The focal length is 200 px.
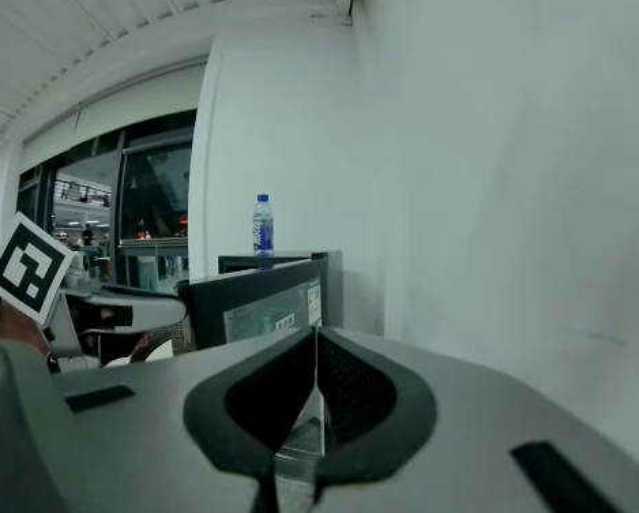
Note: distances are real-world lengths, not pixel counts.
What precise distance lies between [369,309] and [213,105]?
1.472m

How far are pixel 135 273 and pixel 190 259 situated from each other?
98.4cm

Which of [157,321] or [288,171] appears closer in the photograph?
[157,321]

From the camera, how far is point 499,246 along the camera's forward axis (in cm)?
36.5

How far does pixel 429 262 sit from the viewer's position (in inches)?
25.92

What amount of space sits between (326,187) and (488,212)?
74.8 cm

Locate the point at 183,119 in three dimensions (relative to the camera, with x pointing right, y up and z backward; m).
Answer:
(-1.063, 1.019, -1.193)

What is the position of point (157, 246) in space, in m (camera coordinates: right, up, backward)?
(-1.178, 0.043, -1.273)

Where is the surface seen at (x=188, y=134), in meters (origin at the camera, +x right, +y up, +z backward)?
(-0.981, 0.875, -1.205)

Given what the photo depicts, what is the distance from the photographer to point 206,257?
102.7 centimetres

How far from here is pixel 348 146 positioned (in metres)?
0.973

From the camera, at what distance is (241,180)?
3.259 ft

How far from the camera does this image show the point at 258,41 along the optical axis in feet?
2.989

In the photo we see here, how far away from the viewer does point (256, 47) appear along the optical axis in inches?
36.07

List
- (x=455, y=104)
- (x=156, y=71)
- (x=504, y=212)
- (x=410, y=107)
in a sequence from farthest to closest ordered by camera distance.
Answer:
(x=156, y=71), (x=410, y=107), (x=455, y=104), (x=504, y=212)

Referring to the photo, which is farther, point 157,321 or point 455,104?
point 455,104

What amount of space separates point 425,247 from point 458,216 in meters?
0.199

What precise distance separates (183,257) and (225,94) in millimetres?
1113

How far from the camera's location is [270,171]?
3.242 feet

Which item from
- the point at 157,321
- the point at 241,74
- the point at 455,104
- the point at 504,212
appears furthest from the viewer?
the point at 241,74

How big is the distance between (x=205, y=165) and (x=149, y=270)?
3.671 ft

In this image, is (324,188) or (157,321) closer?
(157,321)

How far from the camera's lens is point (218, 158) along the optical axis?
0.987 metres
